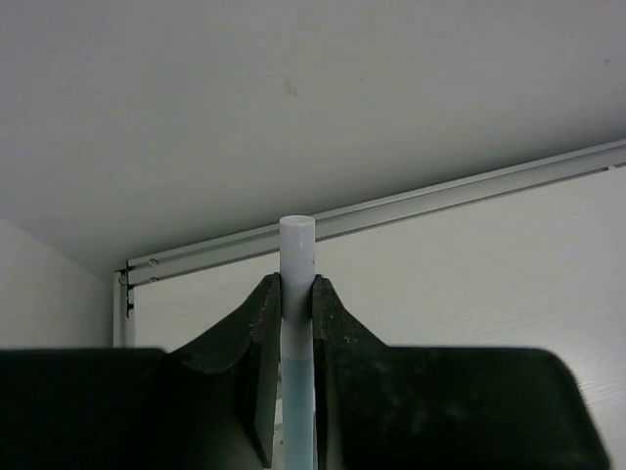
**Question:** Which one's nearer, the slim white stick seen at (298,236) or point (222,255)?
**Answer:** The slim white stick seen at (298,236).

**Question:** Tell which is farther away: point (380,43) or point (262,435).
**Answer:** Point (380,43).

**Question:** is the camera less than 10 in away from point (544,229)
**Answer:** No.

